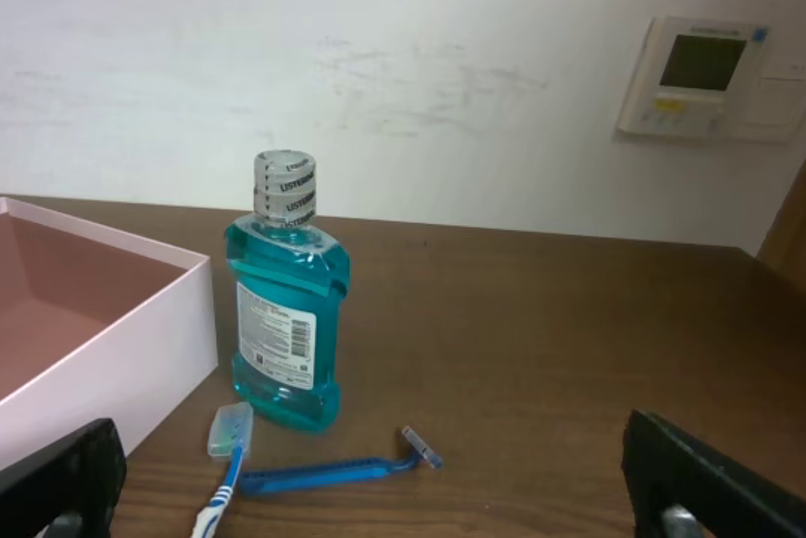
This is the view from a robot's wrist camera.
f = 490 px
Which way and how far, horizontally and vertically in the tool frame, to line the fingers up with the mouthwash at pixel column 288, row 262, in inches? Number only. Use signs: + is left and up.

[+1.4, -1.3]

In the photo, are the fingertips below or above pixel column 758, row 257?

below

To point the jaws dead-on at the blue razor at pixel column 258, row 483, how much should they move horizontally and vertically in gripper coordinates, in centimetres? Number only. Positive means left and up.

[+5.5, -15.1]

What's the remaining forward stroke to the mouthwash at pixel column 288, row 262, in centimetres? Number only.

16.0

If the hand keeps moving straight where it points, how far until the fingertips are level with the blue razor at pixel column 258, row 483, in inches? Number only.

4.8

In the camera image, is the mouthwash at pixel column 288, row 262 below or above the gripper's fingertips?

above

